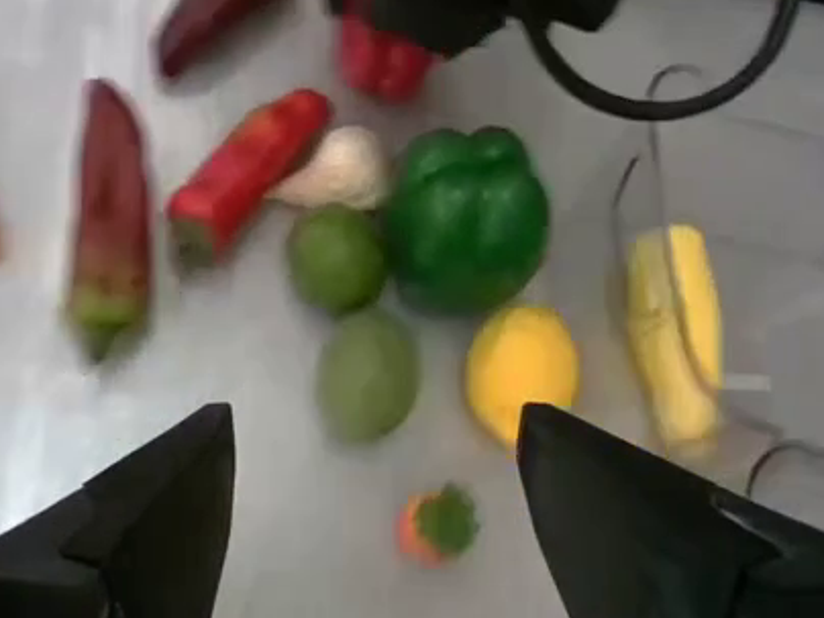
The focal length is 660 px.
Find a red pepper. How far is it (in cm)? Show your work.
Pixel: (217, 200)
Edges: (219, 149), (265, 192)
Size in the image = √((265 - 219)² + (192 - 149)²) = 63 px
Actual size ≈ 3.0 cm
Depth = focal length × actual size / size in the image = 660 × 3.0 / 63 = 31.4 cm
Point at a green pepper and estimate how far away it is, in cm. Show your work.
Pixel: (466, 211)
Edges: (462, 132), (469, 311)
Size in the image = √((469 - 462)² + (311 - 132)²) = 179 px
Actual size ≈ 8.2 cm
Depth = focal length × actual size / size in the image = 660 × 8.2 / 179 = 30.2 cm
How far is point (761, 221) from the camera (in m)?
0.419
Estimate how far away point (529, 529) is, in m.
0.310
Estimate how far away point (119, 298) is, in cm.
27.9
